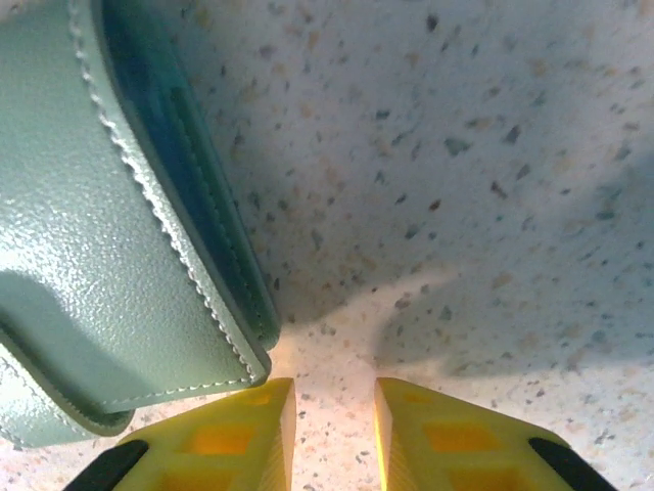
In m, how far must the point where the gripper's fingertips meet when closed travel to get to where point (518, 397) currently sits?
0.044

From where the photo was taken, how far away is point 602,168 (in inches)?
2.85

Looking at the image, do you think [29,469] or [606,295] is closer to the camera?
[606,295]

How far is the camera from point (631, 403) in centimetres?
9.2

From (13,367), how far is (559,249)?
110 mm

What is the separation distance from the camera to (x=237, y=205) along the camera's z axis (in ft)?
0.274

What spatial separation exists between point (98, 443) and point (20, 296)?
0.230 ft

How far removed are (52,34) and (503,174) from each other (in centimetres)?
7.5

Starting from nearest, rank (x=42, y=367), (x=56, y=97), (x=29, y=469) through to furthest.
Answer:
(x=56, y=97), (x=42, y=367), (x=29, y=469)

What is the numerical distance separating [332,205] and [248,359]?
3.5 centimetres

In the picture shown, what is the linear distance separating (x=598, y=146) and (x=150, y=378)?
0.096 m

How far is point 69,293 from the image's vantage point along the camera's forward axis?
0.071m

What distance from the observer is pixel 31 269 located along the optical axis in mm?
68

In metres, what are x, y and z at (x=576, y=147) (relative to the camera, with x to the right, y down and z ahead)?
(0.045, -0.018, 0.072)

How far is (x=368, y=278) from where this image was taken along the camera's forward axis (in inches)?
3.41

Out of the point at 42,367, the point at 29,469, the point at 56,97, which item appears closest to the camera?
the point at 56,97

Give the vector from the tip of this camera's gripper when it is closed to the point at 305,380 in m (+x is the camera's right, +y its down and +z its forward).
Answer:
(-0.007, -0.002, 0.007)

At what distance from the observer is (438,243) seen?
8.2cm

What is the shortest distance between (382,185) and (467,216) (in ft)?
0.059

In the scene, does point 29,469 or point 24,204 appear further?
point 29,469

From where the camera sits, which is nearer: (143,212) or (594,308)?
(143,212)

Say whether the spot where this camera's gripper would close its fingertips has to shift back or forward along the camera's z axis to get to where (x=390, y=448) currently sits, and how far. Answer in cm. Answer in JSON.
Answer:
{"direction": "back", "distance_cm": 2.1}

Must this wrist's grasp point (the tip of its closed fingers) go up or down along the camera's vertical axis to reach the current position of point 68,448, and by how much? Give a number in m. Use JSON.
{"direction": "down", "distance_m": 0.026}

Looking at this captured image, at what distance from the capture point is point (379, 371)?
9.6 centimetres

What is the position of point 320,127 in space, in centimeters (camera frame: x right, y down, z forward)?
(-0.2, -2.3, 7.5)

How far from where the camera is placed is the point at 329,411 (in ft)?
0.338

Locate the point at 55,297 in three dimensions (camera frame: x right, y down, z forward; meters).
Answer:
(-0.049, 0.009, 0.071)
